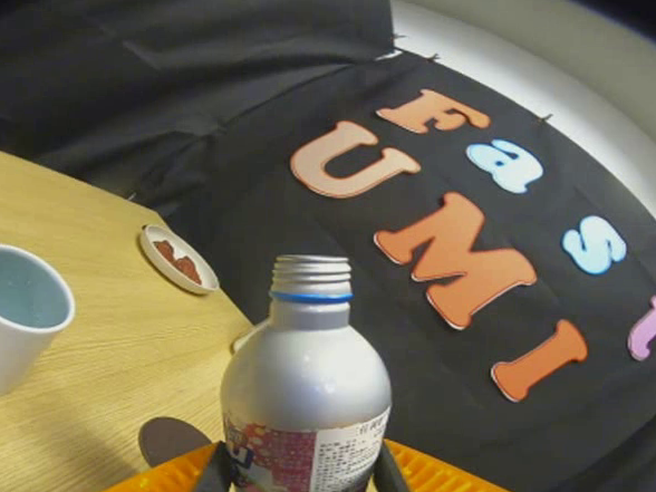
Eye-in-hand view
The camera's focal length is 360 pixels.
Prompt: Work out whether pixel (x=300, y=89) or pixel (x=200, y=488) is the more distant one.
Response: Pixel (x=300, y=89).

Prompt: How far apart, point to point, are the juice bottle @ (x=306, y=407) and pixel (x=200, y=488)?
Response: 4.8 cm.

Prompt: Could you estimate how far the juice bottle @ (x=306, y=407) is from the camera?
Response: 9.7 cm.

Prompt: Distance of pixel (x=251, y=354) relative to pixel (x=300, y=325)?
Response: 2.0 cm.

Prompt: From this vantage point, how far off is pixel (x=312, y=408)?
Response: 9.7 cm.

Prompt: Find the depth of pixel (x=241, y=421).
Response: 10.1 cm.

Prompt: Distance from pixel (x=241, y=421) to pixel (x=312, y=408)?
Response: 2.6 cm.

Prompt: depth from camera for pixel (x=251, y=354)
Response: 11.0 cm.

